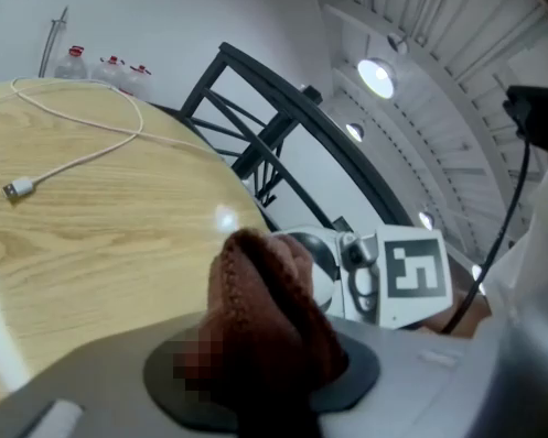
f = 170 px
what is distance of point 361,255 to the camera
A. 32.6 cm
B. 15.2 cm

B

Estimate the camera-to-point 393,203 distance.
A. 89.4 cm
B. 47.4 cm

B

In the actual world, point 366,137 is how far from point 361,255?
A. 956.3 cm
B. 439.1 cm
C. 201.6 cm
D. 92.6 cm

B

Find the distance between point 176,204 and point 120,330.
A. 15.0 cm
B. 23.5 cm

A

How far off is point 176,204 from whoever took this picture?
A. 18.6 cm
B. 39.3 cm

A

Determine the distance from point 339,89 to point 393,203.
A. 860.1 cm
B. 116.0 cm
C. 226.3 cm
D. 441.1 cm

D

